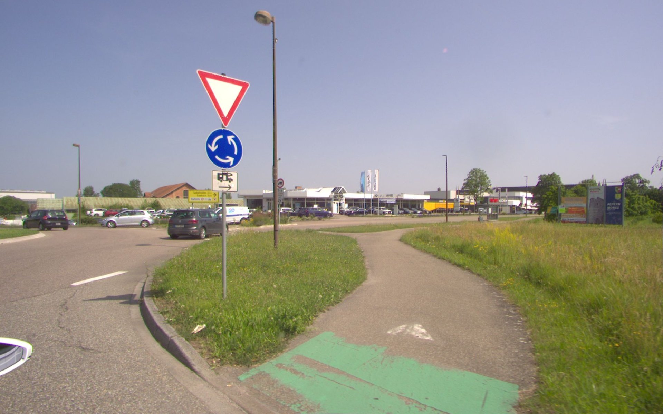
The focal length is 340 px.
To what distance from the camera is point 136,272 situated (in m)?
8.11

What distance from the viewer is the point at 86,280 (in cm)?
713

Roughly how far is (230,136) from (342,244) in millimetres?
9767

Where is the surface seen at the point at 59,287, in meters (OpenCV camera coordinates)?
(-5.22, 1.36, 6.49)

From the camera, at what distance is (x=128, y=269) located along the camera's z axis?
8.47 meters

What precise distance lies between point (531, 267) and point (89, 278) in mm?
9632

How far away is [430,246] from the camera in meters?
13.4

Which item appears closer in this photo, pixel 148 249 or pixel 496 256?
pixel 496 256

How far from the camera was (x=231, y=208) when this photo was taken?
115 feet

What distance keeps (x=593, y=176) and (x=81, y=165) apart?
8235 centimetres

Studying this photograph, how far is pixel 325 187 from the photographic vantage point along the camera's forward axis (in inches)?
3088

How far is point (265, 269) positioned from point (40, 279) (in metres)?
4.58

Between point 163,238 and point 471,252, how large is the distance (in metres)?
14.3

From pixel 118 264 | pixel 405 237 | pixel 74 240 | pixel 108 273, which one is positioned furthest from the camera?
pixel 405 237

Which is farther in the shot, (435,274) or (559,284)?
(435,274)

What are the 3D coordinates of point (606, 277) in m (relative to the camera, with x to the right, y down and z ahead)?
(5.08, 1.14, 6.27)

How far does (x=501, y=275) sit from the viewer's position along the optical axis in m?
7.56

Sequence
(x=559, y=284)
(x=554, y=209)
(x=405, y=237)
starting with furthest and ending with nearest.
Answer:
(x=554, y=209) > (x=405, y=237) > (x=559, y=284)

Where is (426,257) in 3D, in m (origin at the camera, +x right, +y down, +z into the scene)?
(3.18, 1.41, 11.35)

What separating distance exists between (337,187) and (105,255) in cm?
6512

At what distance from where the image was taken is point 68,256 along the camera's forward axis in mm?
9979

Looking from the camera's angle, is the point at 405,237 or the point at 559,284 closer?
the point at 559,284

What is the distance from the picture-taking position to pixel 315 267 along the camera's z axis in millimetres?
8855
